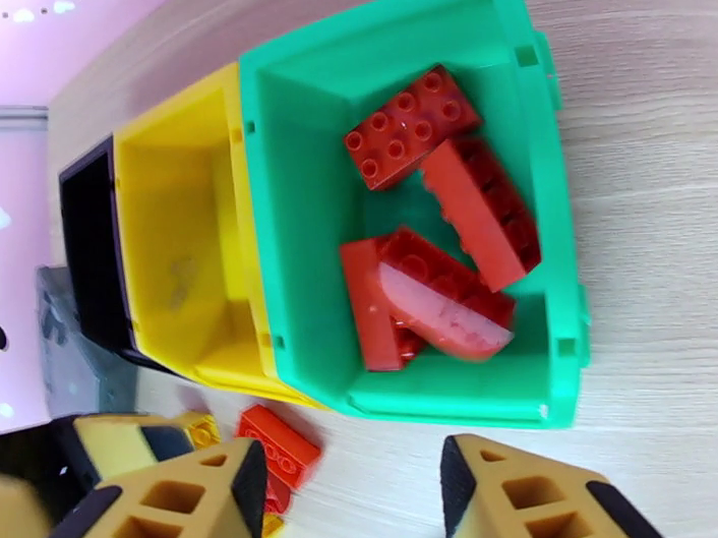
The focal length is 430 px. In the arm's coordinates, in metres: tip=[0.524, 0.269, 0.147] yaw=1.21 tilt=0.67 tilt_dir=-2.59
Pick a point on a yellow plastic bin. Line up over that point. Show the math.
Yellow plastic bin: at (180, 230)
Going straight down, the gripper lands at: (476, 342)
Error right in the image ~ -0.191 m
Error up in the image ~ 0.044 m
Image right, in the arm's axes = (cos(yaw), sin(yaw)) = (cos(1.21), sin(1.21)) = (0.353, 0.936)
Image up, in the arm's axes = (-sin(yaw), cos(yaw)) = (-0.936, 0.353)
Move = error right * image right + error up * image up = -0.191 * (0.353, 0.936) + 0.044 * (-0.936, 0.353) = (-0.109, -0.163) m
New position = tip + move = (0.524, 0.269) + (-0.109, -0.163) = (0.415, 0.106) m
Length of the move = sqrt((-0.109)**2 + (-0.163)**2) = 0.196 m
Lined up before moving (within 0.02 m)? 0.196 >= 0.02, so no
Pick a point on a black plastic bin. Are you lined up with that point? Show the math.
Black plastic bin: at (90, 230)
Going straight down, the gripper lands at: (476, 342)
Error right in the image ~ -0.311 m
Error up in the image ~ 0.043 m
Image right, in the arm's axes = (cos(yaw), sin(yaw)) = (cos(1.21), sin(1.21)) = (0.353, 0.936)
Image up, in the arm's axes = (-sin(yaw), cos(yaw)) = (-0.936, 0.353)
Move = error right * image right + error up * image up = -0.311 * (0.353, 0.936) + 0.043 * (-0.936, 0.353) = (-0.150, -0.276) m
New position = tip + move = (0.524, 0.269) + (-0.150, -0.276) = (0.374, -0.007) m
Length of the move = sqrt((-0.150)**2 + (-0.276)**2) = 0.314 m
Lined up (within 0.02 m)? 0.314 >= 0.02, so no
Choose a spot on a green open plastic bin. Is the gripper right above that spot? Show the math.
Green open plastic bin: at (298, 150)
Going straight down, the gripper lands at: (476, 342)
Error right in the image ~ -0.074 m
Error up in the image ~ 0.082 m
Image right, in the arm's axes = (cos(yaw), sin(yaw)) = (cos(1.21), sin(1.21)) = (0.353, 0.936)
Image up, in the arm's axes = (-sin(yaw), cos(yaw)) = (-0.936, 0.353)
Move = error right * image right + error up * image up = -0.074 * (0.353, 0.936) + 0.082 * (-0.936, 0.353) = (-0.103, -0.040) m
New position = tip + move = (0.524, 0.269) + (-0.103, -0.040) = (0.421, 0.229) m
Length of the move = sqrt((-0.103)**2 + (-0.040)**2) = 0.110 m
Lined up (within 0.02 m)? 0.110 >= 0.02, so no
